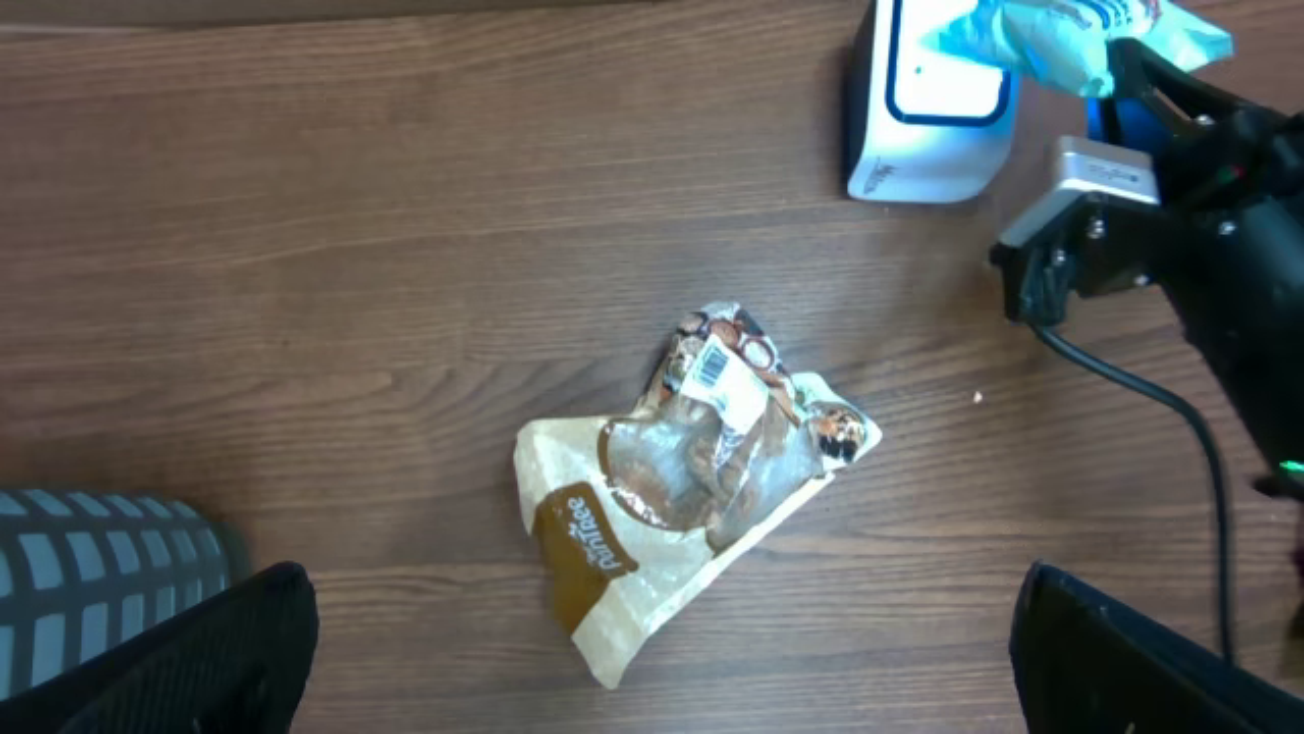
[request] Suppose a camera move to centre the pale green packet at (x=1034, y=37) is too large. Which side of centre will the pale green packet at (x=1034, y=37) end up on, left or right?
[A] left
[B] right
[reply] [A] left
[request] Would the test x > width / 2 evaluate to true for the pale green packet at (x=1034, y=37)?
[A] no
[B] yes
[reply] [B] yes
